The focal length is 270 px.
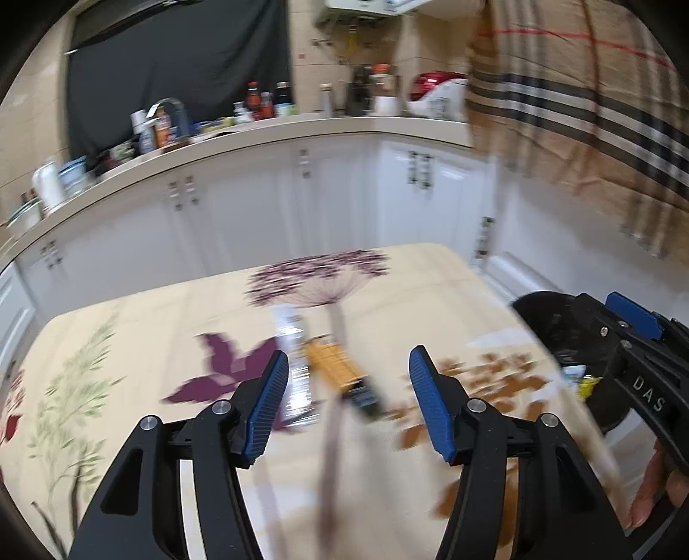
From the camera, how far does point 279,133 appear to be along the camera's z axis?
0.795 meters

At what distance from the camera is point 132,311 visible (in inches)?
10.59

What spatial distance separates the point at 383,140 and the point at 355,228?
415 mm

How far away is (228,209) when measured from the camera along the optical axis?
0.900m

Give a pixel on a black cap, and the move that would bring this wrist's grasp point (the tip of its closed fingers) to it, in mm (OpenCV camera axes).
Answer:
(362,398), offset (10, 38, 33)

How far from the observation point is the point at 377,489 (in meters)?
0.126

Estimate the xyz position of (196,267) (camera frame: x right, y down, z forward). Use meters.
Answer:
(-0.633, -0.090, 0.967)

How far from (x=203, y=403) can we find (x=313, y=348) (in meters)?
0.103

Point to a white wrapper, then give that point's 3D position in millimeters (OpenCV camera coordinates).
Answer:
[295,358], at (-41, 53, 196)

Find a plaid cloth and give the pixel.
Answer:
[581, 108]

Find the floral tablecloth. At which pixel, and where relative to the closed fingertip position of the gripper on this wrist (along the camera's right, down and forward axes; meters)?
(129, 345), offset (-0.251, 0.030, 0.090)

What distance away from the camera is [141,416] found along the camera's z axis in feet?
0.508

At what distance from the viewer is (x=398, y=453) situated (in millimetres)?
144

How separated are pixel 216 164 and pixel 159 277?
52.8cm

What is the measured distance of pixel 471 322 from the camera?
9.09 inches

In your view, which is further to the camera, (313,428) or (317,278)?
(317,278)

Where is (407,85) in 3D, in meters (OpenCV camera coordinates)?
(0.309, -1.061, 1.051)

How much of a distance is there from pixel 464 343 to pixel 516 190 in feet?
1.521

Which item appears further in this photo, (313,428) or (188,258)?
(188,258)

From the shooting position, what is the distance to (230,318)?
254 millimetres

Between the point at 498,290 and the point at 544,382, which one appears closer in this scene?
the point at 544,382
